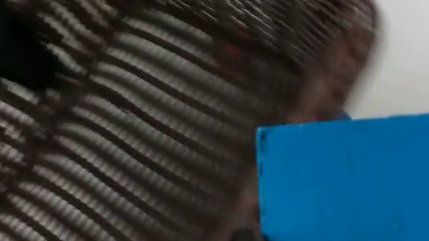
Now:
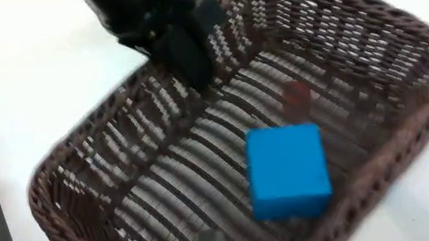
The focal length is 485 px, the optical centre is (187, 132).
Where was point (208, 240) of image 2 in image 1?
on the gripper
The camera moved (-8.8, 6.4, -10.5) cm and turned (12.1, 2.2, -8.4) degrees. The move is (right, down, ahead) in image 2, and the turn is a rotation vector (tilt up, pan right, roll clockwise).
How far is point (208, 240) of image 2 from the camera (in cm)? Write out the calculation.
In image 1: it moves with the camera, so can't triangulate
Depth ~ 11.3 cm
